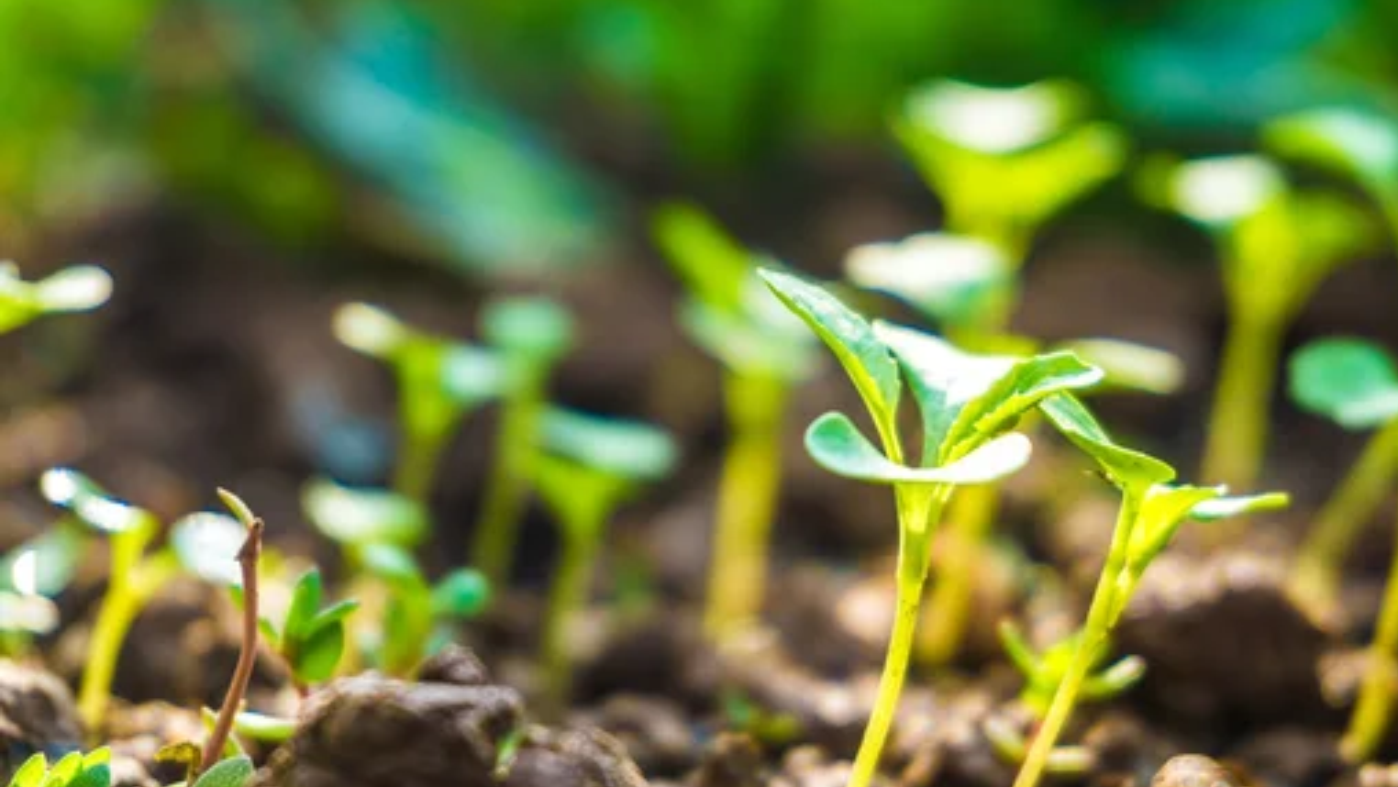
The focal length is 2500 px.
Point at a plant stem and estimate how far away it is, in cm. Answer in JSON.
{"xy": [1060, 703], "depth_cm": 23.4}
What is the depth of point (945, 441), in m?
0.23
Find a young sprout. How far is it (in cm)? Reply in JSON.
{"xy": [917, 485], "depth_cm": 22.3}
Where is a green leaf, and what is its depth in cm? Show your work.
Position in the image: (882, 469)
Endpoints: (804, 444), (1025, 463)
Apparent size = √((1025 − 804)² + (463 − 444)²) = 222 px
Actual size ≈ 1.9 cm
Distance = focal length × actual size ÷ apparent size = 2500 × 1.9 ÷ 222 = 21.4 cm
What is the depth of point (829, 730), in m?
0.29
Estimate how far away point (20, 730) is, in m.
0.25
